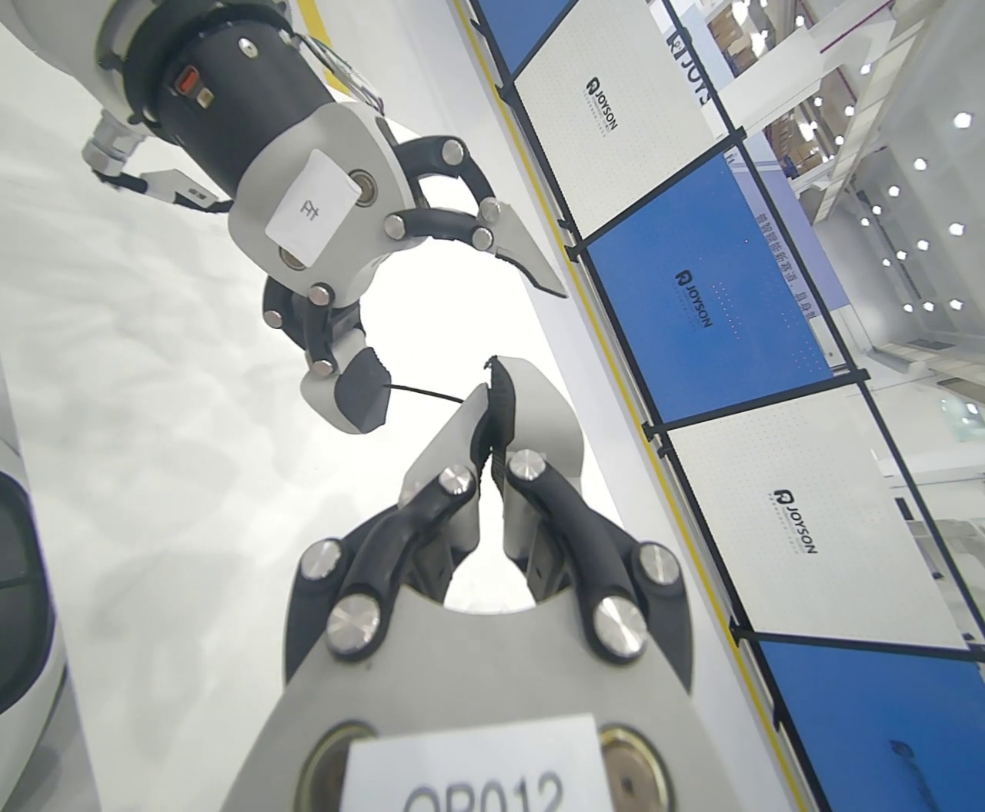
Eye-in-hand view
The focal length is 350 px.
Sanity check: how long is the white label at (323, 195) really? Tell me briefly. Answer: Estimated 3.7 cm.
